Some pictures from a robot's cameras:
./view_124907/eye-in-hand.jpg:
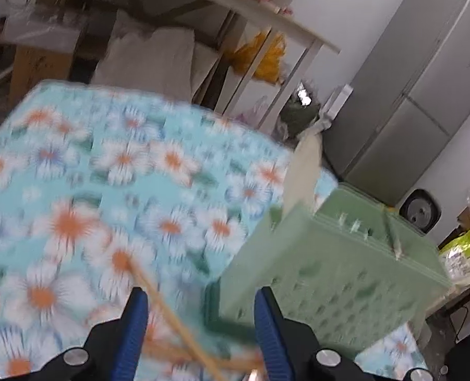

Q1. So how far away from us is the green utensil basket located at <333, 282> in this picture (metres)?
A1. around 0.21 metres

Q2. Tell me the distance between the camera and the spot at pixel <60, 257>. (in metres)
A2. around 0.20 metres

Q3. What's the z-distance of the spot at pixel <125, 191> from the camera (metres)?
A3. around 0.29 metres

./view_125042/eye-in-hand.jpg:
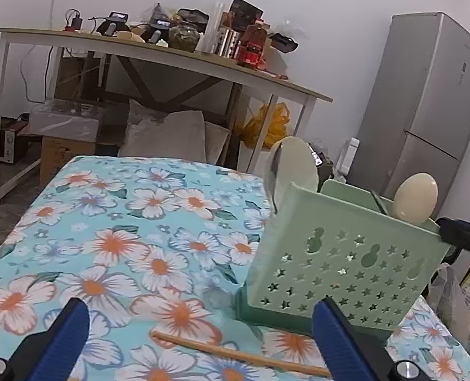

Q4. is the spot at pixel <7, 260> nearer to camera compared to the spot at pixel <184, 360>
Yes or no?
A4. no

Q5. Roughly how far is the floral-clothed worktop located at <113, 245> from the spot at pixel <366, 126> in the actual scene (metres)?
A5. around 2.30 metres

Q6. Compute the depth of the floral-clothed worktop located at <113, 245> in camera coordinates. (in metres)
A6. around 0.29 metres

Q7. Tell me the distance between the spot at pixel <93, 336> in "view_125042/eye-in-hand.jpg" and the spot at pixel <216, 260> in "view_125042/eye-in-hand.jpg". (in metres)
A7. around 0.17 metres

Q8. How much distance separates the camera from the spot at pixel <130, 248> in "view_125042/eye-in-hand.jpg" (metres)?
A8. around 0.30 metres

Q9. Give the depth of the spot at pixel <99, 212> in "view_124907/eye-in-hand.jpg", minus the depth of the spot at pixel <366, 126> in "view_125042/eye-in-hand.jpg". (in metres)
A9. -1.98 metres

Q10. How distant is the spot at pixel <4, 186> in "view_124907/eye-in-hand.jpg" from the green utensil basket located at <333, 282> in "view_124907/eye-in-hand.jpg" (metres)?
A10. around 0.29 metres

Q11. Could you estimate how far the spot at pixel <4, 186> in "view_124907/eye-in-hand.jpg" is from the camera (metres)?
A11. around 0.24 metres

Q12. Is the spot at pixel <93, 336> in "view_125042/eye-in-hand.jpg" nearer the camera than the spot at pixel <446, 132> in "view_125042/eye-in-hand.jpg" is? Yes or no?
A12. yes

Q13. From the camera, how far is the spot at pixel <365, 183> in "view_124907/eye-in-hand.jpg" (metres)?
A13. around 2.06 metres

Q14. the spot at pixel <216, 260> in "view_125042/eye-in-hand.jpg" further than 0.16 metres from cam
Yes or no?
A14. yes

